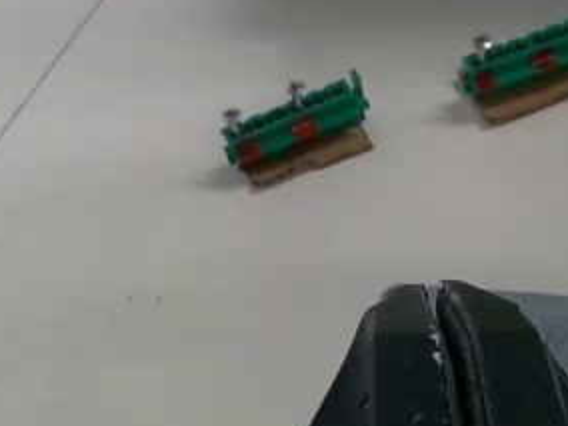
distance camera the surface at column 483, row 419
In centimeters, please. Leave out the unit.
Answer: 6.4
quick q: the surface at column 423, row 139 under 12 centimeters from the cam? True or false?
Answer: False.
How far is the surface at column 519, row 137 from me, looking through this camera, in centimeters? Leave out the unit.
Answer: 23.7
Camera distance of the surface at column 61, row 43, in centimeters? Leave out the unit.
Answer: 32.4
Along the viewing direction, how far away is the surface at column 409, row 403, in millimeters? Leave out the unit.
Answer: 66
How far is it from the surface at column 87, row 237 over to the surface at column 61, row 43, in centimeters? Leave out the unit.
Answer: 10.9
